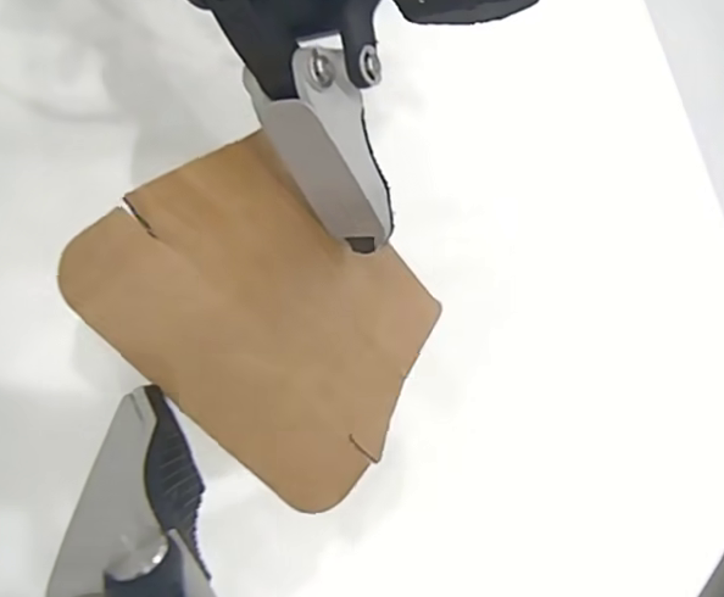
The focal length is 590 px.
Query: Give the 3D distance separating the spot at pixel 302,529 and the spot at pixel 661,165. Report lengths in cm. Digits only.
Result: 31.1
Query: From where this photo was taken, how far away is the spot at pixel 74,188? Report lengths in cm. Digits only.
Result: 24.9
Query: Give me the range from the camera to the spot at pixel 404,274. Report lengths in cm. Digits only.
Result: 20.3
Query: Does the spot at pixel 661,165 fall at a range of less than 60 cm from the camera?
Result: yes
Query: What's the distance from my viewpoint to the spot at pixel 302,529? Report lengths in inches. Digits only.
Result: 10.6
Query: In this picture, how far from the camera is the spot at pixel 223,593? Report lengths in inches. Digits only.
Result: 10.0
